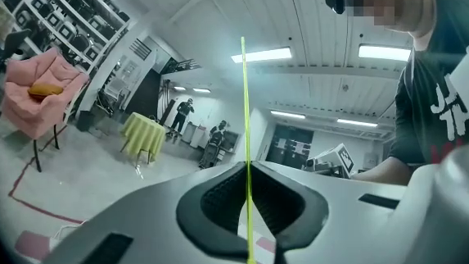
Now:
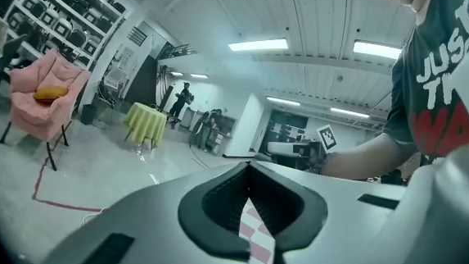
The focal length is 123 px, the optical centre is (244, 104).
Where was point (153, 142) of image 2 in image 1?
[150, 155]
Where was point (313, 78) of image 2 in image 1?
[318, 89]
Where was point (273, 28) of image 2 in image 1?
[276, 38]
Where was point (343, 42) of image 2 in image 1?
[347, 49]
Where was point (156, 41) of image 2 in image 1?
[160, 56]
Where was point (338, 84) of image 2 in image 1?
[343, 93]
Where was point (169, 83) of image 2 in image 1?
[172, 97]
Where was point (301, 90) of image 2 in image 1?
[306, 103]
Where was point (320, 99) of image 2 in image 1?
[325, 111]
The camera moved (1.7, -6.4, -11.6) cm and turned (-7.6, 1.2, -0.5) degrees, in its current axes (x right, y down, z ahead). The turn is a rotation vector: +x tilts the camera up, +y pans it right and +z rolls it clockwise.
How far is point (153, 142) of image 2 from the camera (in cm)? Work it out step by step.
Same point in image 1: (150, 155)
Lens distortion: too large to triangulate
Depth by eye ≈ 182.9 cm
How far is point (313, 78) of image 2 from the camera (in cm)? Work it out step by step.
Same point in image 1: (318, 89)
Lens distortion: too large to triangulate
Depth by eye ≈ 291.6 cm
